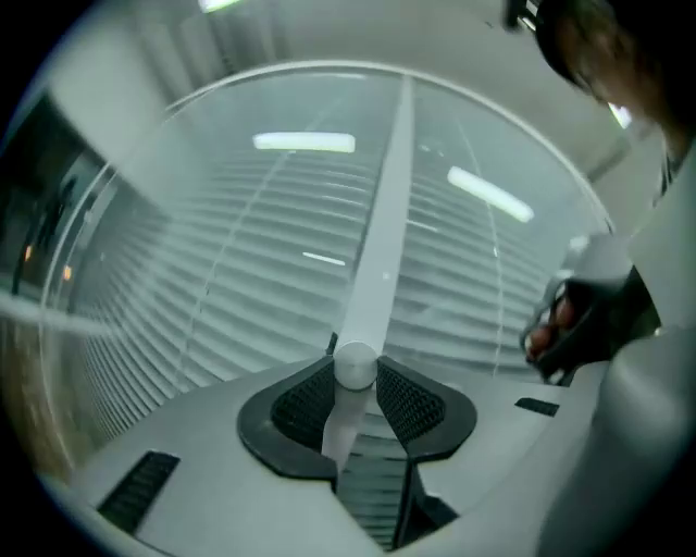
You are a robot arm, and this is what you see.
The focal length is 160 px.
The spot at pixel (312, 137) has a depth from the camera of 25.5 centimetres.
In this image, the depth of the spot at pixel (491, 295) is roughly 18.1 centimetres.
The camera depth at the spot at pixel (280, 208) is 20.1 centimetres.
Measured point to point, the spot at pixel (491, 295) and the spot at pixel (496, 322) are 3.7 centimetres apart.
The spot at pixel (462, 237) is farther from the camera than the spot at pixel (496, 322) by 4.2 centimetres.
The camera is separated from the spot at pixel (288, 145) by 24.6 centimetres.
